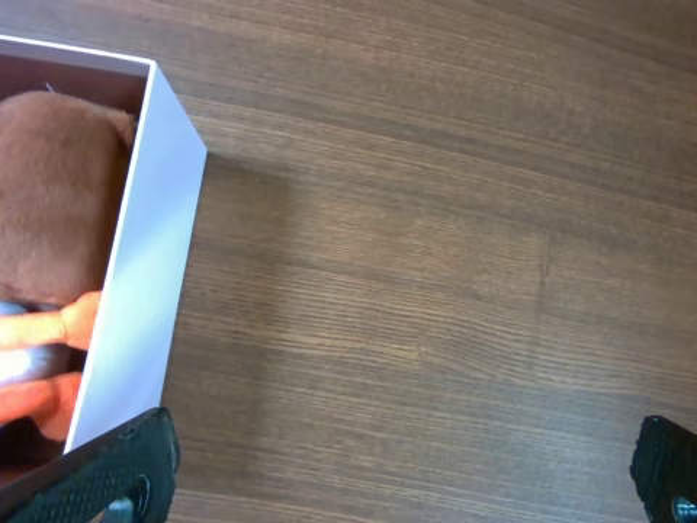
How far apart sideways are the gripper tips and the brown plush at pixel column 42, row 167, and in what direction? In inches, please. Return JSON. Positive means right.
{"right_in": -6.3}

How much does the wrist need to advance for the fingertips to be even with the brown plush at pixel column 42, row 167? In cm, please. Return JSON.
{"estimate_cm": 12.7}

